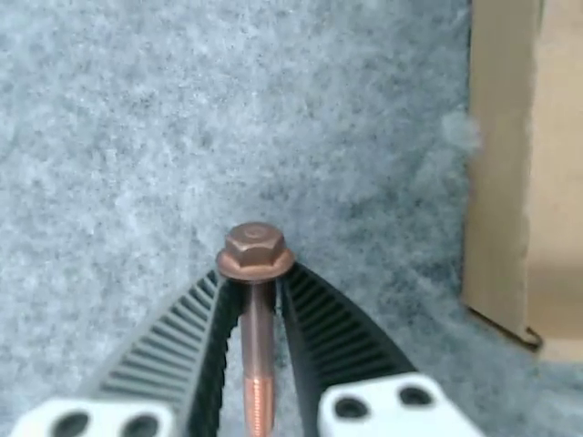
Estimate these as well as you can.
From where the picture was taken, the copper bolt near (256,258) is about 109 mm away.
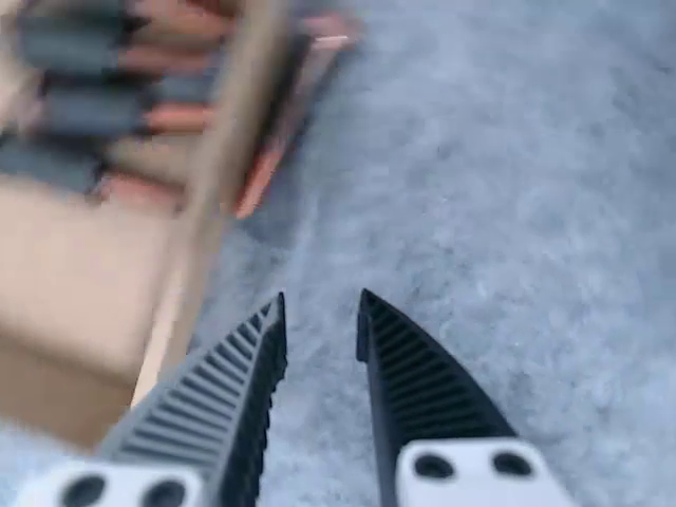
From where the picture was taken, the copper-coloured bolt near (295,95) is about 163 mm away.
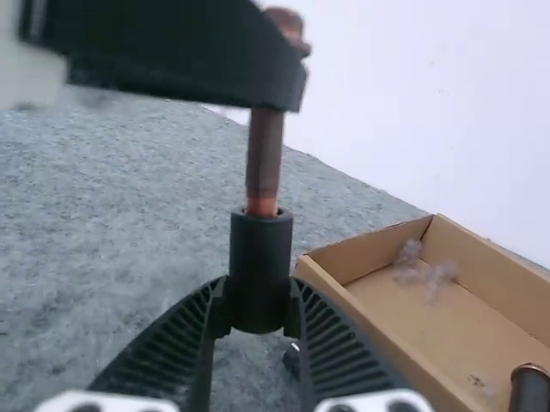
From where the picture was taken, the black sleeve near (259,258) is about 113 mm away.
